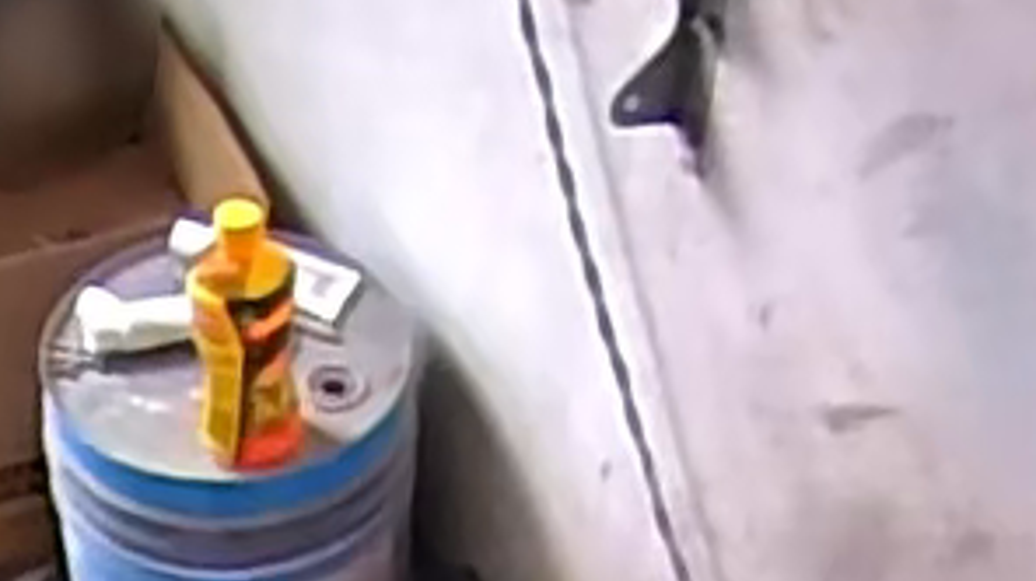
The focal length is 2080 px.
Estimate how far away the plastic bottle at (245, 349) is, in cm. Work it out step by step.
Edge pixels: (237, 196), (254, 470)
Real span ≈ 17.9 cm
Span in pixels = √((254 - 237)² + (470 - 196)²) = 275 px
Distance from the camera = focal length × real span / span in pixels = 2080 × 17.9 / 275 = 135.4 cm
